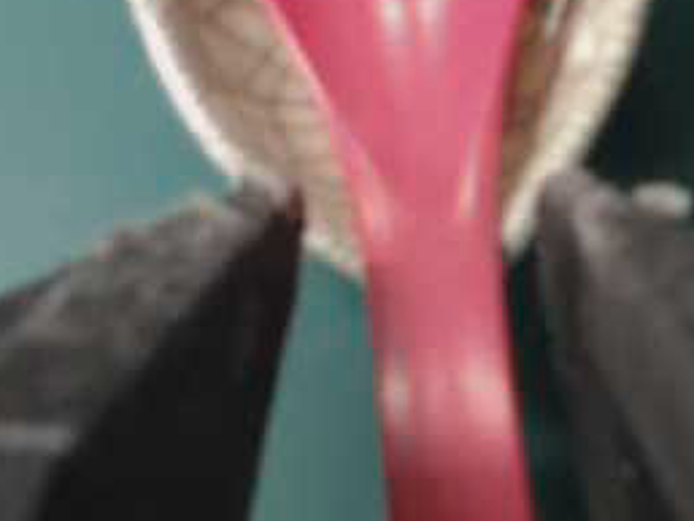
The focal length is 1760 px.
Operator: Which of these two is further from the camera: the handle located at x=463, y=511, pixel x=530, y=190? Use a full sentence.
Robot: When the handle located at x=463, y=511 and pixel x=530, y=190 are compared by camera distance, the farther is pixel x=530, y=190.
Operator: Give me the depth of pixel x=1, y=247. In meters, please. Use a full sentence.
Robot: Looking through the camera, pixel x=1, y=247 is about 0.213m away.
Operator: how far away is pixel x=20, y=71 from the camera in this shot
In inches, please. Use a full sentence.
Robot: Pixel x=20, y=71 lies at roughly 8.8in from the camera.
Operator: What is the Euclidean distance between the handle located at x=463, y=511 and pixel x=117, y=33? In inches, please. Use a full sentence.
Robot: Going straight from the handle located at x=463, y=511 to pixel x=117, y=33 covers 3.6in.
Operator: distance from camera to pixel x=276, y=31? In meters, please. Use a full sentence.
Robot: From where the picture was taken, pixel x=276, y=31 is about 0.204m away.
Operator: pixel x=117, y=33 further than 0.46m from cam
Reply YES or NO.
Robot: NO
